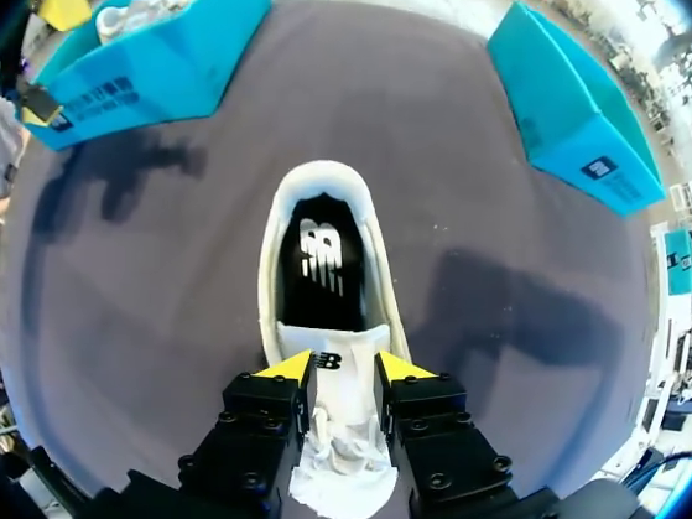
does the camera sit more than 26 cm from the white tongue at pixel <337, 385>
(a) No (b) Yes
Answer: a
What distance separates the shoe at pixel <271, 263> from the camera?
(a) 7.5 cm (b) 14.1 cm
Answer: b
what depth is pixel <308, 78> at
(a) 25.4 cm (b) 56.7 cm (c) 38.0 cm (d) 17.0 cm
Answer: a
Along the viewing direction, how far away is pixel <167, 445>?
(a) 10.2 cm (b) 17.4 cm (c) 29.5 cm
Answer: b
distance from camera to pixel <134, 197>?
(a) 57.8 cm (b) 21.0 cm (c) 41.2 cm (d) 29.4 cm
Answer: b
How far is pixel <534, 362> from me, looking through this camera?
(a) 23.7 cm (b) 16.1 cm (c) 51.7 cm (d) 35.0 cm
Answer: a
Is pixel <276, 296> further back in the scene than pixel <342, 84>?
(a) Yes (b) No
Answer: b
